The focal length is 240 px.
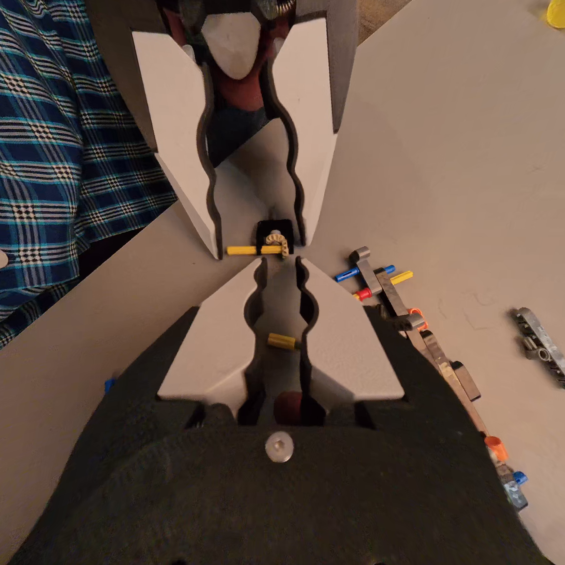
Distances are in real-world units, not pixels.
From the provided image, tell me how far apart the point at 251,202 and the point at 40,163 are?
0.11 metres

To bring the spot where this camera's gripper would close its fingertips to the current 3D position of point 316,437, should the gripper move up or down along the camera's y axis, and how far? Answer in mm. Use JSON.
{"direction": "down", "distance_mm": 48}

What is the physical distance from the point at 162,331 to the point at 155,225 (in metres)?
0.07

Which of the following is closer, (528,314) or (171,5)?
(171,5)

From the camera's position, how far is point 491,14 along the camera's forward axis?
235 mm

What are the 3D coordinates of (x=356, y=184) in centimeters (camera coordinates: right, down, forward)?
(5.6, -7.4, 17.9)

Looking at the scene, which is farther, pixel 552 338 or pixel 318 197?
pixel 552 338

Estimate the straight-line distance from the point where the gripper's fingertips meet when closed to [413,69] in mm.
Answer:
217

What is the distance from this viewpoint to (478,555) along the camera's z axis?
37 mm

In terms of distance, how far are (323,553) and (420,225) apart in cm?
18.7

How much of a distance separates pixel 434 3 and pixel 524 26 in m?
0.09

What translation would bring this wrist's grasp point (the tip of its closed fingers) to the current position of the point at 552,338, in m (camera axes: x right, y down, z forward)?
(0.182, 0.053, 0.008)

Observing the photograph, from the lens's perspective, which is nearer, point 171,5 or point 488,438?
point 171,5

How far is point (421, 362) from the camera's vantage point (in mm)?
72

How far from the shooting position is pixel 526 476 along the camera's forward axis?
0.455ft

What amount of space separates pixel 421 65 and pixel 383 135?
0.09 metres

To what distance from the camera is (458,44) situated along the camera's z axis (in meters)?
0.22

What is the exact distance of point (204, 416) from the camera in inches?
2.48

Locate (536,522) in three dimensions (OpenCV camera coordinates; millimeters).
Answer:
(143, 135, 134)

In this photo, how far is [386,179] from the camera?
0.18 m

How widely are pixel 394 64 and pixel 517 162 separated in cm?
13.4

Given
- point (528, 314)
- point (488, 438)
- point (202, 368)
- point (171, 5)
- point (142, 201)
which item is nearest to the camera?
point (202, 368)

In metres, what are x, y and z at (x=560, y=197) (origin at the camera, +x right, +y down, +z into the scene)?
(0.221, -0.067, 0.188)

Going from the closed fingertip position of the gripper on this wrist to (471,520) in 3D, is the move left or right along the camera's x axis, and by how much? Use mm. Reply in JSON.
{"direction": "right", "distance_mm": 32}

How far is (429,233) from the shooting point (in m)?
0.17

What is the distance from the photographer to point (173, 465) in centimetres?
4.6

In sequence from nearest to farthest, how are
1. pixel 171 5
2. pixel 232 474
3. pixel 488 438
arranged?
pixel 232 474 < pixel 171 5 < pixel 488 438
